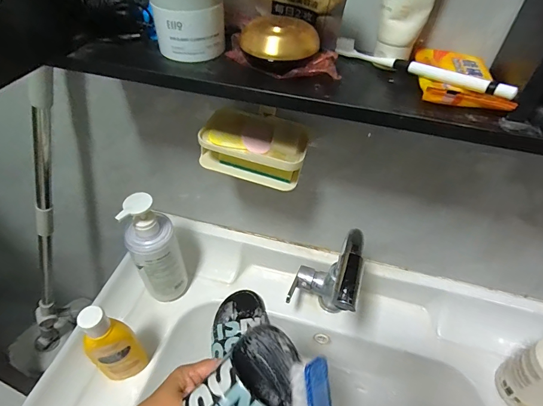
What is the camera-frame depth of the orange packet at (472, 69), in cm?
33.1
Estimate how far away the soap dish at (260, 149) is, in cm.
46.0
